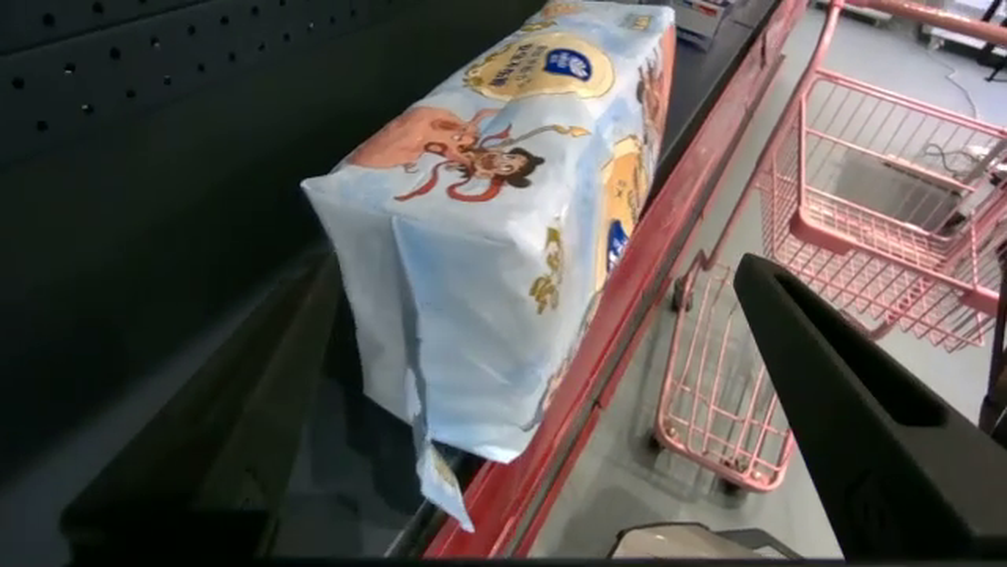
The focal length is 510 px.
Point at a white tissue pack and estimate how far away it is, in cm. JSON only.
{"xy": [477, 207], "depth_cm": 13.8}
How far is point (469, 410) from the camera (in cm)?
17.3
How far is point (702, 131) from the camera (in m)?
0.414
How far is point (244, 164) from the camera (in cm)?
30.8
